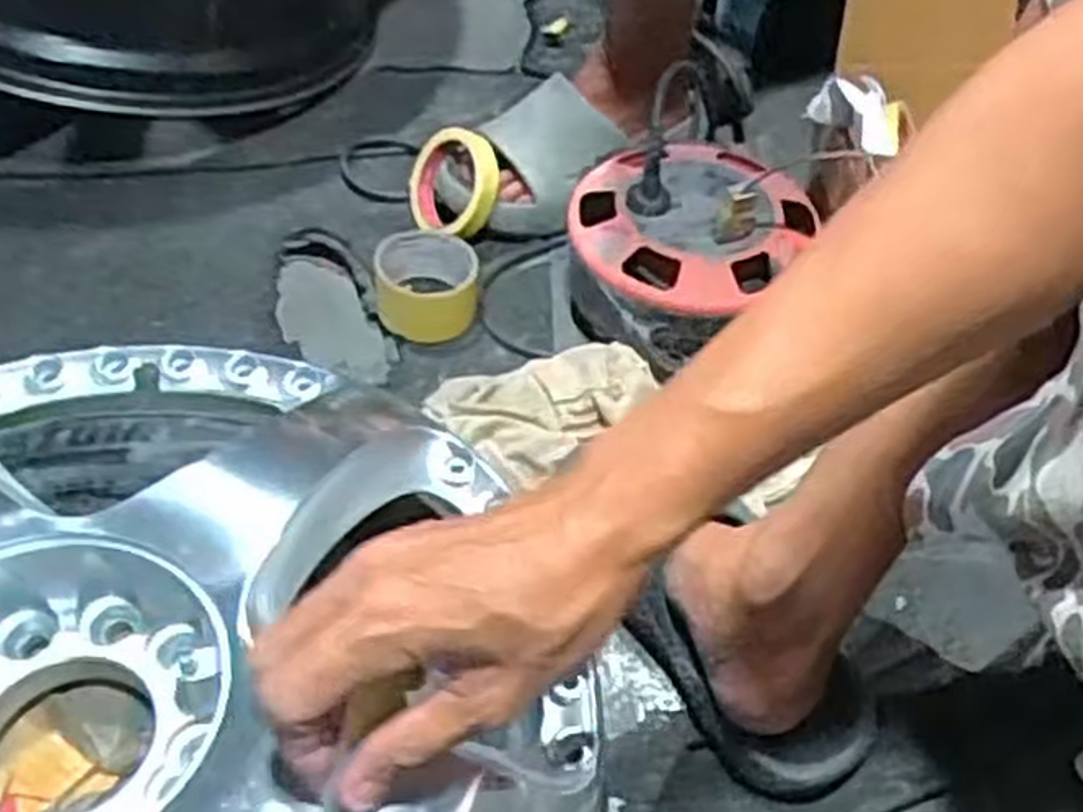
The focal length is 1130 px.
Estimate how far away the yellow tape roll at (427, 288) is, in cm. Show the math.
Edge pixels: (426, 231), (426, 346)
Actual span ≈ 9.7 cm
Span in the image = 346 - 231 = 115 px
Distance = focal length · actual span / span in the image = 1130 · 9.7 / 115 = 95.3 cm
